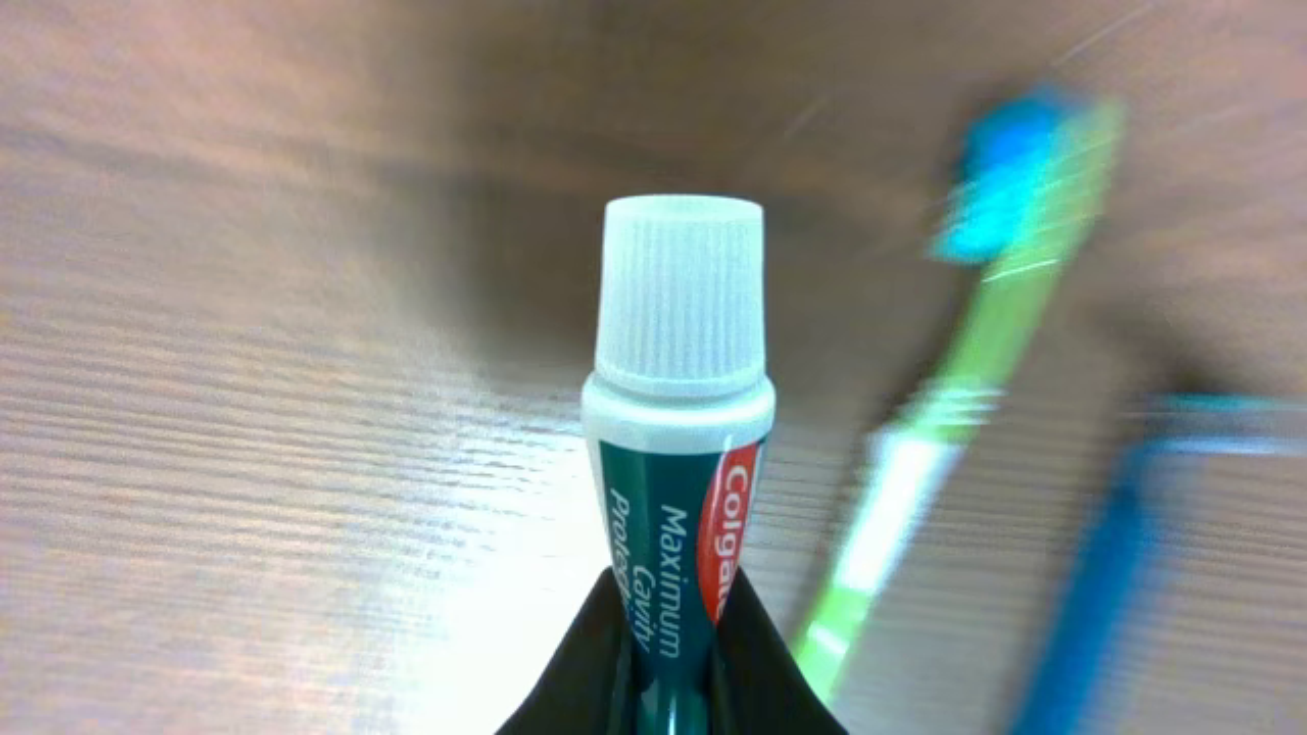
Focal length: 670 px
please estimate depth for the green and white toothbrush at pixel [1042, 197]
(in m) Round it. That's 0.14 metres.
